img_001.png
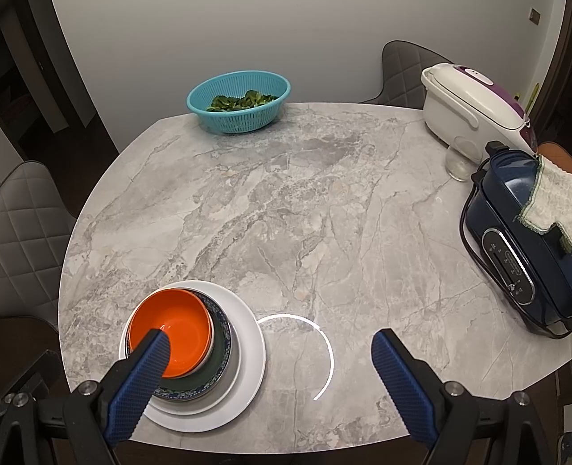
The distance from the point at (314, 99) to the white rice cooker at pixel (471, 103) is 77.3 centimetres.
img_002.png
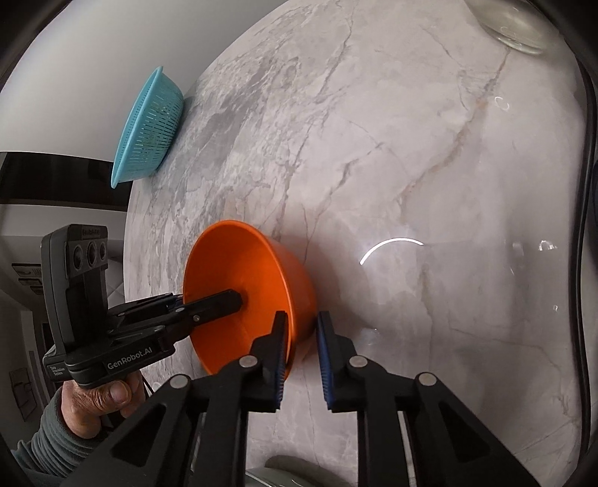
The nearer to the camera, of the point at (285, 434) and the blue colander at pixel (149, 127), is the point at (285, 434).
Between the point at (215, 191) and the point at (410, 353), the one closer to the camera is the point at (410, 353).
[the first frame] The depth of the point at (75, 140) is 202.9 centimetres.
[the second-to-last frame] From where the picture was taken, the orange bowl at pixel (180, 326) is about 30.7 centimetres away.
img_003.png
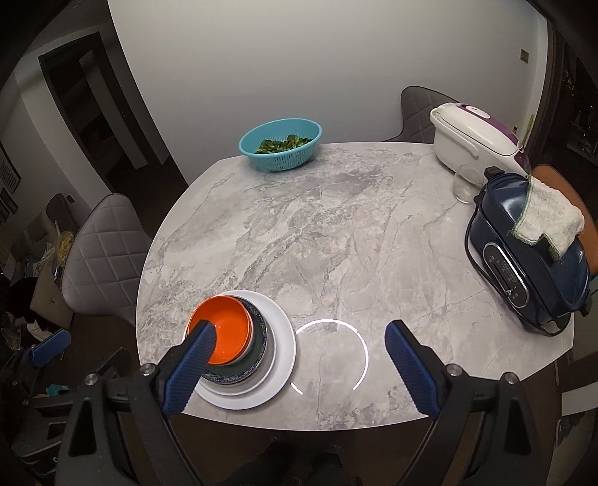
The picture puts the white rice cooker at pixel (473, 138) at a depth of 37.9 centimetres.
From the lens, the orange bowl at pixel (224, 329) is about 34.0 centimetres away.
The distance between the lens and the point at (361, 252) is 44.1 centimetres.
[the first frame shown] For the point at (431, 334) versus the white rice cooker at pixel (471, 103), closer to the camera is the point at (431, 334).
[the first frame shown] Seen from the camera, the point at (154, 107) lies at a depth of 99.8 centimetres.
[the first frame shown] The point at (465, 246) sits 42.4 centimetres from the camera.
